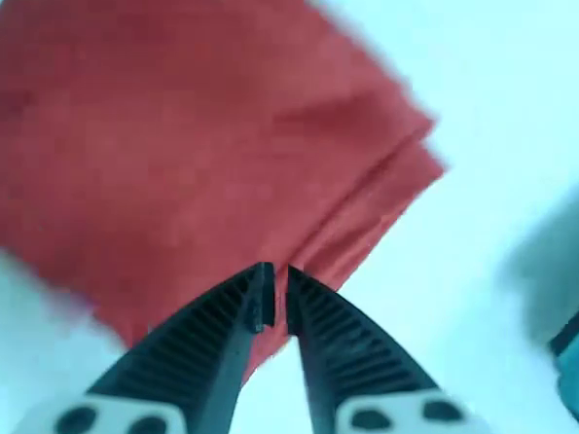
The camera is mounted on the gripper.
The distance of the red shirt near (x=172, y=147) from pixel (x=39, y=103) is about 6cm.
Of the red shirt near (x=172, y=147) and pixel (x=289, y=417), the one in front from the camera's view is the red shirt near (x=172, y=147).
From the viewpoint of this photo, pixel (x=339, y=231) is 20cm away.
Pixel (x=129, y=90) lies at roughly 19cm from the camera.
The distance from pixel (x=162, y=2) to pixel (x=339, y=231) is 12cm.
The range from the camera to pixel (x=465, y=158) is 20cm.
The straight-line distance between pixel (x=289, y=417) and pixel (x=465, y=158) is 16cm.
Seen from the camera, pixel (x=39, y=103) lies at a depth of 19cm.
